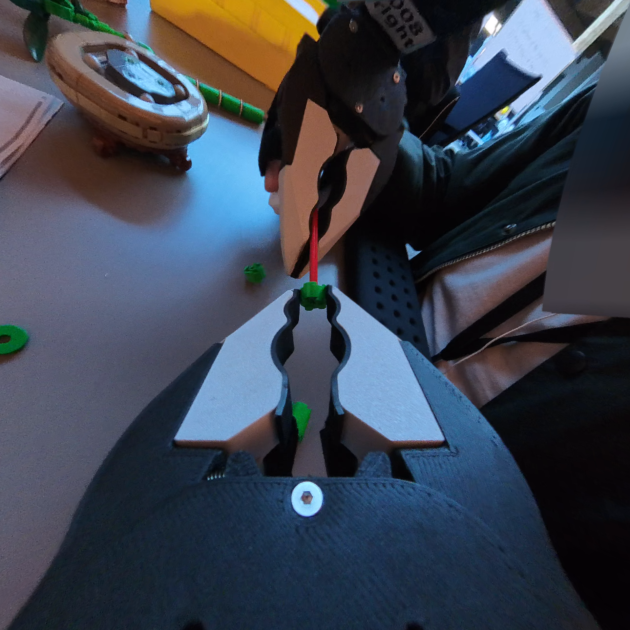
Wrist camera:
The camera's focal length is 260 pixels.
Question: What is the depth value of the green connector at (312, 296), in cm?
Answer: 14.5 cm

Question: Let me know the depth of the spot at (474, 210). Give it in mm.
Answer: 338 mm

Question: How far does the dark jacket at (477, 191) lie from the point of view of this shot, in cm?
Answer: 32.7 cm

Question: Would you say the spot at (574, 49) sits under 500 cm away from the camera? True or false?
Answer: true

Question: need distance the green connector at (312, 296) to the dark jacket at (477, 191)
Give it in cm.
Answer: 30.7 cm

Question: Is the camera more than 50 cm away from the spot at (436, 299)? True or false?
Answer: false

